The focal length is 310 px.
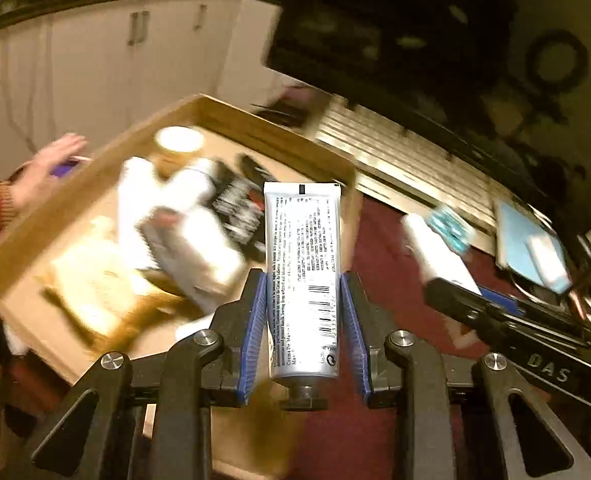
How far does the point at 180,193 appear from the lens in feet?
0.64

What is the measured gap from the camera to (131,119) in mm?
1109

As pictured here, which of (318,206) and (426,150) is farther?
(426,150)

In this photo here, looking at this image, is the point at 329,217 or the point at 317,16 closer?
the point at 329,217

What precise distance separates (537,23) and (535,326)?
416 millimetres

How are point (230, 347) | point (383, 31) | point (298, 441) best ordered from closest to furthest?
point (230, 347)
point (298, 441)
point (383, 31)

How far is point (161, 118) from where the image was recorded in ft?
0.88

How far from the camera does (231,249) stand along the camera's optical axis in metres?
0.19

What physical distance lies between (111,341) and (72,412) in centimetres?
10.2

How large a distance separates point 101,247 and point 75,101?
93.9 centimetres

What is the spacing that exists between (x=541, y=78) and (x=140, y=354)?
1.815ft

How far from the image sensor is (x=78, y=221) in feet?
0.66

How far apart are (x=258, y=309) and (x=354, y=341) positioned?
35 mm

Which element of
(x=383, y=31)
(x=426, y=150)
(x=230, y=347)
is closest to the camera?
(x=230, y=347)

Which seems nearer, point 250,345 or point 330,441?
point 250,345

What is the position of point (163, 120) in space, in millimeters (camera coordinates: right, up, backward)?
(-131, 114, -271)

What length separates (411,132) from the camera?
43.0cm

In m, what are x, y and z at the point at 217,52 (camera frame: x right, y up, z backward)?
(-0.433, 1.003, -1.441)

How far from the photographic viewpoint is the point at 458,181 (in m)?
0.41

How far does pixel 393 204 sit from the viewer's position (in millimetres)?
362

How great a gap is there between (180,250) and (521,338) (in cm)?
17.7

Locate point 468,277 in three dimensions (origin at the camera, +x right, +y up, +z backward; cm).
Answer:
(11.0, -2.6, -17.7)

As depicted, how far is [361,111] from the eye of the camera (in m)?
0.42
